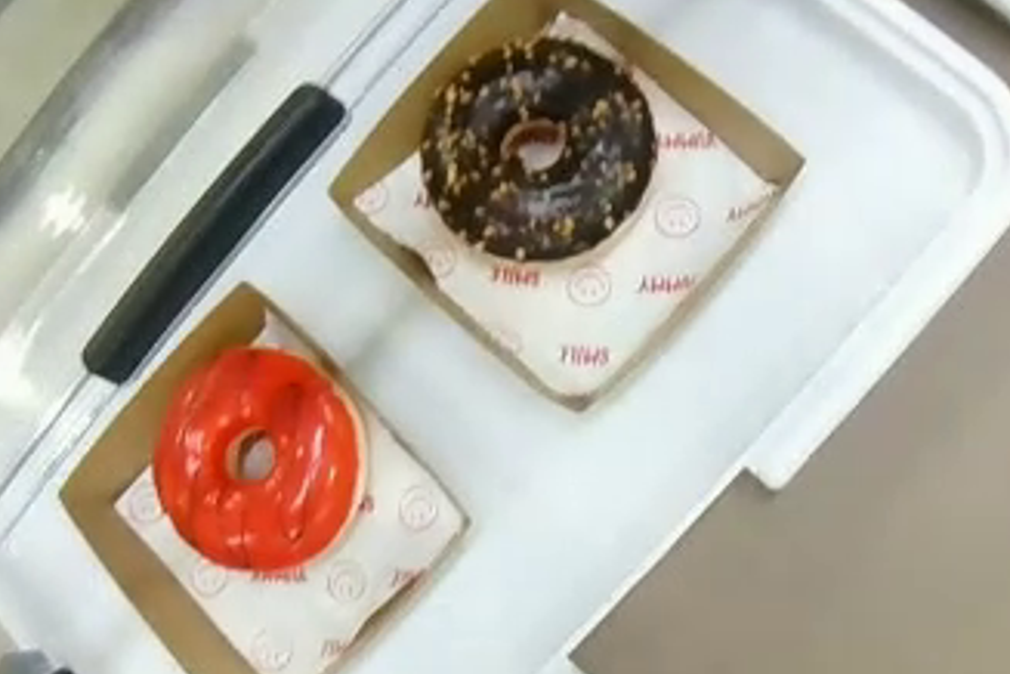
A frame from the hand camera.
- width across the chocolate donut seen at (542, 131): 9.1 cm
- depth of the red glazed donut seen at (260, 452): 45.0 cm
- camera range to the chocolate donut seen at (542, 131): 42.3 cm
